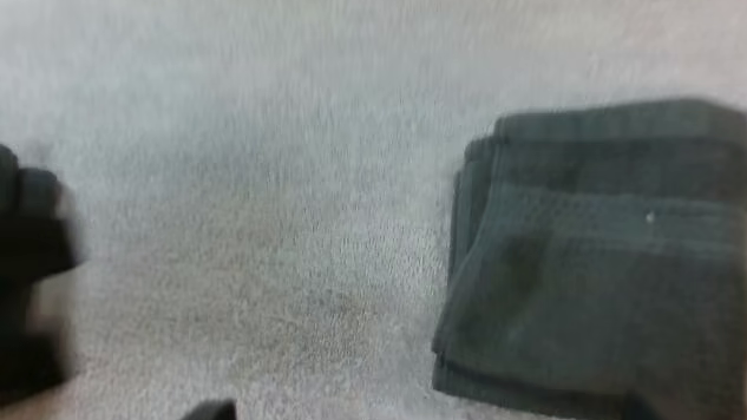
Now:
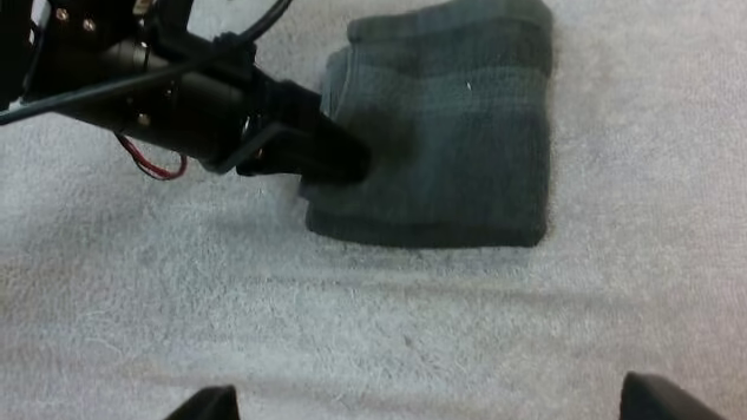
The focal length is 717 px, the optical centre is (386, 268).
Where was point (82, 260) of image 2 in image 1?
[164, 361]
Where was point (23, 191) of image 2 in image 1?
[107, 270]
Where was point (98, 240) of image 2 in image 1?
[182, 340]
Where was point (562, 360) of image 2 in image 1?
out of view
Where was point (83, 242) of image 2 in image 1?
[166, 340]
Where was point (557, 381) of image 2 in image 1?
out of view
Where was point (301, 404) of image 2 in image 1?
out of view
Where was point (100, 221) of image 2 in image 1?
[186, 318]
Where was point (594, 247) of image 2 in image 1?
out of view
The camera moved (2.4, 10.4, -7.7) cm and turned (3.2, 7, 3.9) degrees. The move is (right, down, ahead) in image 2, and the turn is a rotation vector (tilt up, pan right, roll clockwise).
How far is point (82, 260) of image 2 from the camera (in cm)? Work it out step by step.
Same point in image 1: (164, 361)
Lens distortion: small
With the camera's turn undone = (164, 361) rotated by (-3.2, -7, -3.9) degrees = (70, 426)
Shift in y = 426 - 260 = 166 px
Pixels from centre = 426 - 268 = 158 px
Depth = (focal length * move down - pixels from centre * move ahead) / shift = (717 * 10.4 - 158 * (-7.7)) / 166 = (7456.8 - (-1216.6)) / 166 = 8673.4 / 166 = 52.2 cm
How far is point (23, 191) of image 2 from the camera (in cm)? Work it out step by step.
Same point in image 1: (107, 270)
Lens distortion: small
With the camera's turn undone = (107, 270) rotated by (-3.2, -7, -3.9) degrees = (2, 335)
Shift in y = 335 - 191 = 144 px
Pixels from centre = 335 - 268 = 67 px
Depth = (focal length * move down - pixels from centre * move ahead) / shift = (717 * 10.4 - 67 * (-7.7)) / 144 = (7456.8 - (-515.9)) / 144 = 7972.7 / 144 = 55.4 cm
